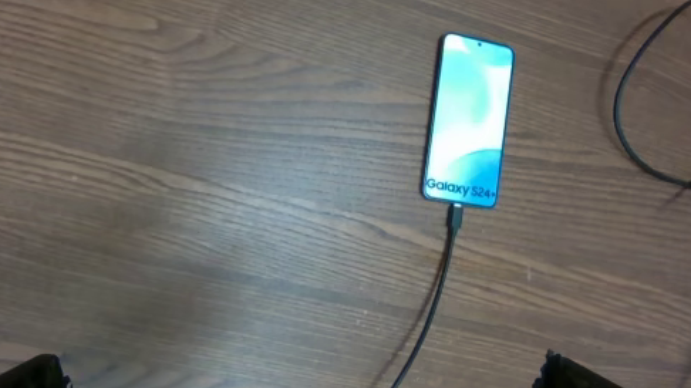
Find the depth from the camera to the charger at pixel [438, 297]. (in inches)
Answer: 16.8 in
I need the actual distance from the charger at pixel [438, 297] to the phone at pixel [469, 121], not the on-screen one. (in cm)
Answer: 16.7 cm
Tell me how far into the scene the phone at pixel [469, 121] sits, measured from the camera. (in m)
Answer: 0.430 m
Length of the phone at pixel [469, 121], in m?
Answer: 0.157 m
